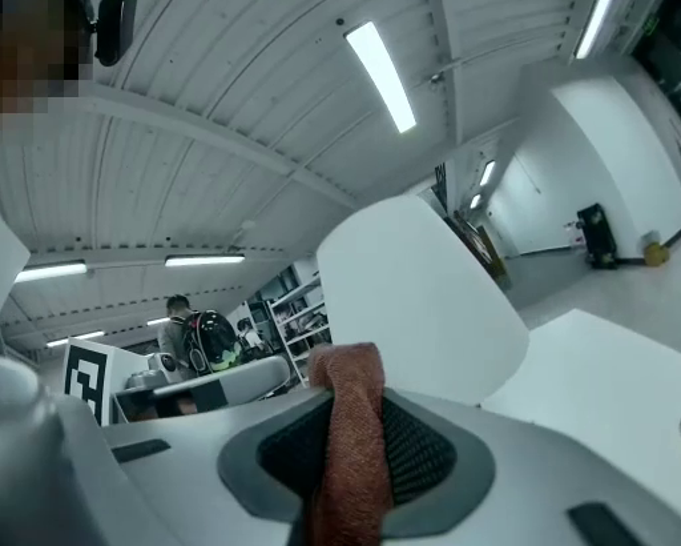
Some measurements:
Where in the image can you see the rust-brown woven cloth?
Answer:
(350,461)
